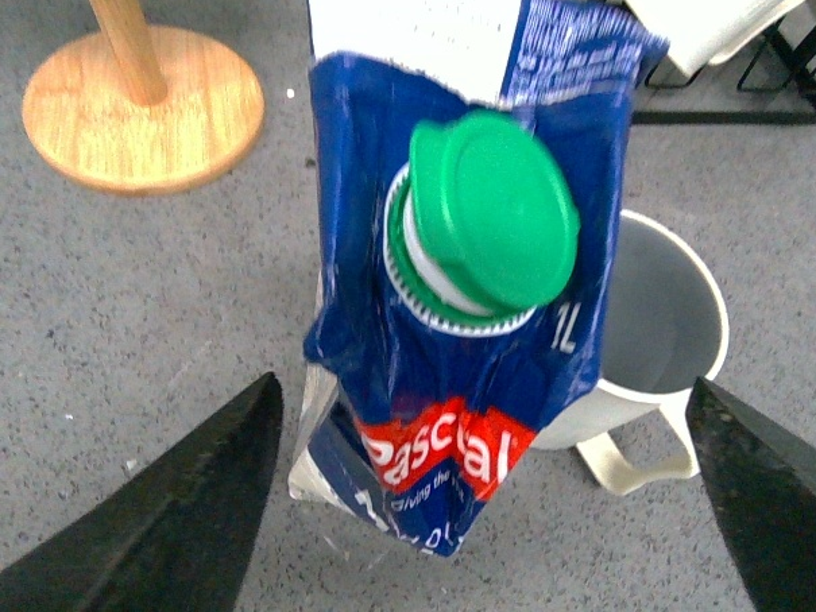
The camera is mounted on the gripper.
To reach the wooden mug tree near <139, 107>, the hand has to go left.
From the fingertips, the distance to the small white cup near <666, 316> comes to 16.2 cm.
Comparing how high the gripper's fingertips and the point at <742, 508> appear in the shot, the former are higher.
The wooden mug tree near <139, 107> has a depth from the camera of 31.1 cm.
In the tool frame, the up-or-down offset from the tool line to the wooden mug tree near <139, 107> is 1.0 cm up.
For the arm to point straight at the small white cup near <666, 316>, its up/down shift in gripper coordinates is 5.5 cm down.
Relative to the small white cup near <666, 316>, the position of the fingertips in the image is lower.
